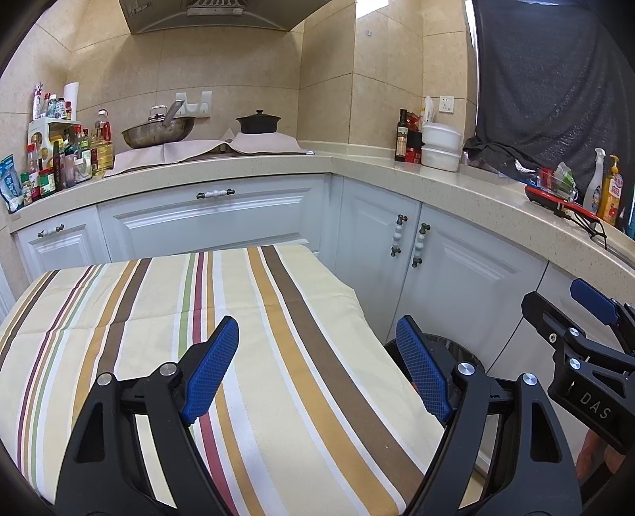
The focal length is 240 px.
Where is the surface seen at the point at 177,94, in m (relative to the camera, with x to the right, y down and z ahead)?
(-0.633, -0.730, 0.783)

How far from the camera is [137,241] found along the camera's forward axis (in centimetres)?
59.8

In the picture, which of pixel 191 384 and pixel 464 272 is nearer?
pixel 191 384

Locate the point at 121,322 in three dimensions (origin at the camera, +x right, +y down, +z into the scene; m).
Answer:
(-0.300, 0.099, 0.273)

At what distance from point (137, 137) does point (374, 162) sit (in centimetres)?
83.4

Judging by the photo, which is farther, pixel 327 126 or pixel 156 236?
pixel 327 126

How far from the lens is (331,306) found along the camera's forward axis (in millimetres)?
363

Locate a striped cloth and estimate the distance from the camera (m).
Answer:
(167, 318), 0.303 m

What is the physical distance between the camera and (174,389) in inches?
2.55

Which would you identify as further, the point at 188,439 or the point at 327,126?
the point at 327,126

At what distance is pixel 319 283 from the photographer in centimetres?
41.8

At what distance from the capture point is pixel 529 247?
315 mm

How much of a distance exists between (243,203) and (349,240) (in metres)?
0.38

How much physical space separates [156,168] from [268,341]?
1.900ft

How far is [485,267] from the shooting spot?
43.3cm

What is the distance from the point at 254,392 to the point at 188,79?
1.31 metres

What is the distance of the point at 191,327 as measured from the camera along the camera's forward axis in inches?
11.62

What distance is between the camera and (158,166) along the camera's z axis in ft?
1.82
